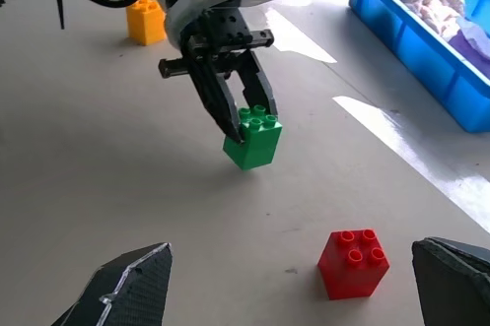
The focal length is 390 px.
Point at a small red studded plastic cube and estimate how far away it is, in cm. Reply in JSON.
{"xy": [352, 262], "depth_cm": 23.6}
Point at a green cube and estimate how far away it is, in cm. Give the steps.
Pixel: (262, 129)
Edge pixels: (239, 168), (266, 114)
Span in the image = √((266 - 239)² + (168 - 114)²) = 60 px
Actual span ≈ 4.8 cm
Depth = focal length · actual span / span in the image = 390 · 4.8 / 60 = 31.2 cm
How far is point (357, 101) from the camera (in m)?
0.427
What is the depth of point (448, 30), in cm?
49.4
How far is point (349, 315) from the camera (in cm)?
24.8
